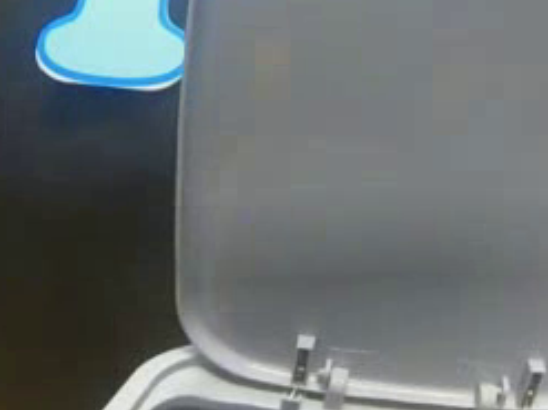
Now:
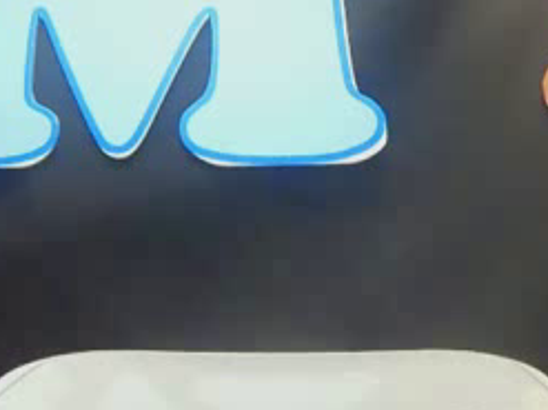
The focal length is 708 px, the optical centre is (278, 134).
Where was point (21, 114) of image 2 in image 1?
[153, 33]
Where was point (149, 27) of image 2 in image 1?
out of view
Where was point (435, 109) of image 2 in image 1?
out of view
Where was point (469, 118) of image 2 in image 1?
out of view
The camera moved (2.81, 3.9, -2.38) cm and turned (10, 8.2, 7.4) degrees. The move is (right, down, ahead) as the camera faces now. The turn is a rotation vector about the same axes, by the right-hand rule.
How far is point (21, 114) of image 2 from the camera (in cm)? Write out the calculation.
Same point in image 1: (153, 33)
Lens distortion: too large to triangulate
Estimated depth: about 50.0 cm
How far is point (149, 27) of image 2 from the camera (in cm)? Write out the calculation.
Same point in image 1: out of view, so can't triangulate
Estimated depth: about 51.2 cm
